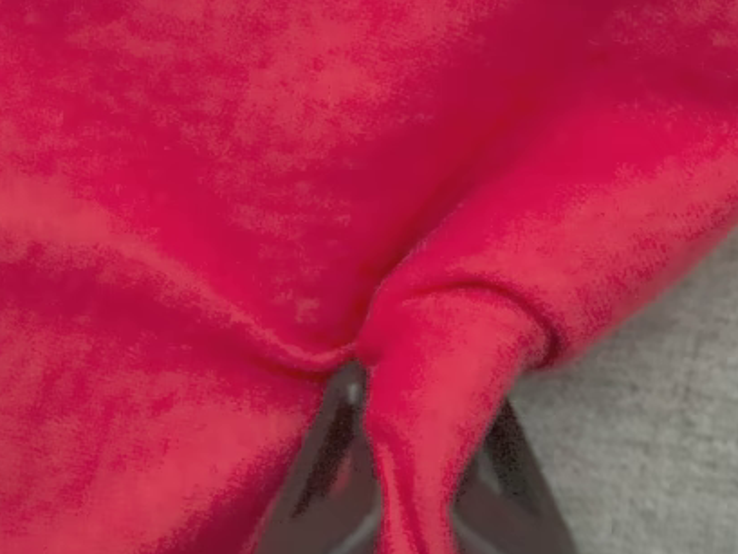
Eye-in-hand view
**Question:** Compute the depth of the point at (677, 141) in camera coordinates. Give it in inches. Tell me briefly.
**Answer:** Estimated at 3.5 inches.

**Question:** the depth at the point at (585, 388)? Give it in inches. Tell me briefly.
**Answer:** Estimated at 3.9 inches.

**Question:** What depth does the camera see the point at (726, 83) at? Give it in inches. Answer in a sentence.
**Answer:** I'd estimate 3.5 inches.

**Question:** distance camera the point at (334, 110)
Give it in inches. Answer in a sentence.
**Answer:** Its depth is about 3.6 inches.

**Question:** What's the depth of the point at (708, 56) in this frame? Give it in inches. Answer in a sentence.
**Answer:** I'd say 3.4 inches.

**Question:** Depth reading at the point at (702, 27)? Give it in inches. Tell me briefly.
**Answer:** Approximately 3.4 inches.

